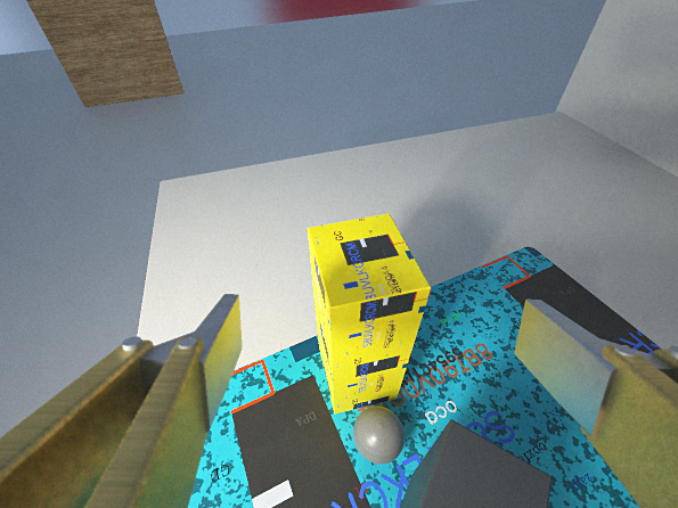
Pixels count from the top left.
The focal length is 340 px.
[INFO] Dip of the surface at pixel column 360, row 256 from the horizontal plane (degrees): 0
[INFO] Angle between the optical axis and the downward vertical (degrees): 43
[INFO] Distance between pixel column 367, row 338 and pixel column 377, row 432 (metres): 0.09
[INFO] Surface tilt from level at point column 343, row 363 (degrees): 90
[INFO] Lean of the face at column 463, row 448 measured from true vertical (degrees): 90
